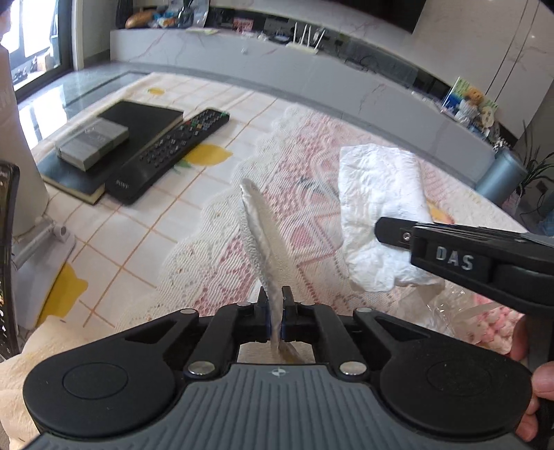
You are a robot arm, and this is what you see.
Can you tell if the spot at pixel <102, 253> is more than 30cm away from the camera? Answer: No.
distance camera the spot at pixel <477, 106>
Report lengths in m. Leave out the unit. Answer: 1.195
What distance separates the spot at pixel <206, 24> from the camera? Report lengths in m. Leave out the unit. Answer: 1.414
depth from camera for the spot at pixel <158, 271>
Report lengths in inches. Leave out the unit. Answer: 7.9
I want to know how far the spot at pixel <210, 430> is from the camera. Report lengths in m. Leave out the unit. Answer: 0.041
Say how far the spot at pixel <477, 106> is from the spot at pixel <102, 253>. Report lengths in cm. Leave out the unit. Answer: 200.3
